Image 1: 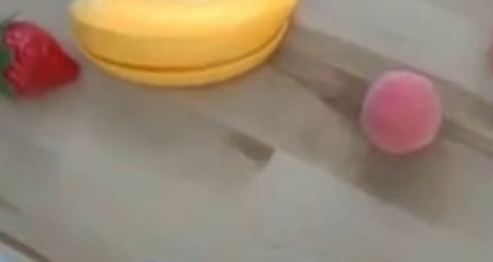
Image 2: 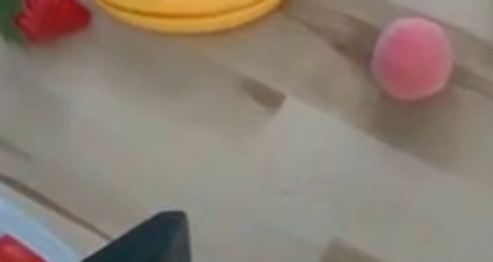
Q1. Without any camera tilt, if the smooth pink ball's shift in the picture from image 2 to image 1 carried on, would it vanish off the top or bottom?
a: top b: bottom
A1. b

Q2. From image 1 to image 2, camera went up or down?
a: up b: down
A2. b

